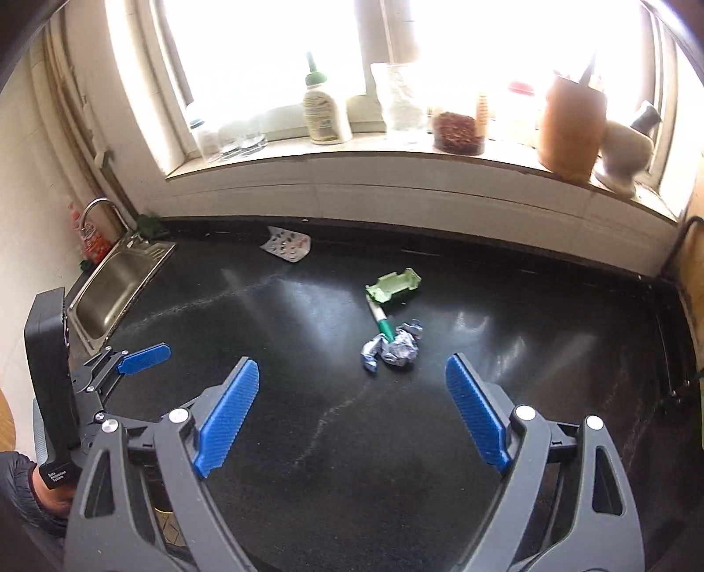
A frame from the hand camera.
Q1. How far is the spot at pixel <403, 106> from me, looking through this camera?
A1. Close to 316 mm.

Q2. What is the depth value of the spot at pixel <382, 310>?
A2. About 387 mm.

Q3. how far is it the spot at pixel <415, 508> to the spot at pixel <448, 408>
A3. That's roughly 125 mm.

Q4. Work out how far the spot at pixel <415, 508> is from the camera's viewpoint.
A4. I'd estimate 210 mm.

Q5. Does the spot at pixel <448, 408> or the spot at pixel <236, 261> sit farther from the camera?
A5. The spot at pixel <236, 261> is farther.

Q6. I'd like to know the distance between the spot at pixel <403, 106> and the spot at pixel <382, 310>.
A6. Straight line: 299 mm.

Q7. What's the range from the camera to the spot at pixel <553, 126>?
A7. Looks like 226 mm.

Q8. Report the depth value at the spot at pixel <519, 345>.
A8. The depth is 310 mm.

